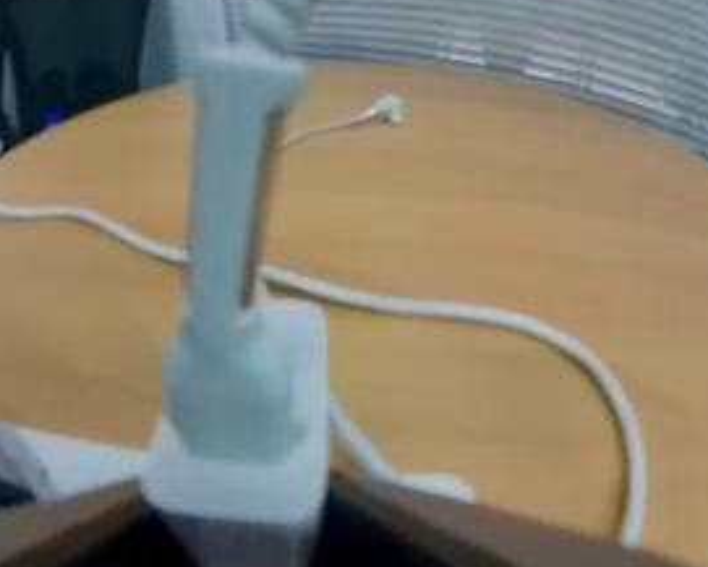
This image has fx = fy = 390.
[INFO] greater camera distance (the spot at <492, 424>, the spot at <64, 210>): The spot at <64, 210>
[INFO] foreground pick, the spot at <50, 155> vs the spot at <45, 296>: The spot at <45, 296>
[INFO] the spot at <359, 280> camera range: 22.2 centimeters
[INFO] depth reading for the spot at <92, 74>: 79.8 centimeters
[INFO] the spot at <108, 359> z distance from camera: 15.8 centimeters
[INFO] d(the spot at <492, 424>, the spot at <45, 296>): 24.4 centimeters
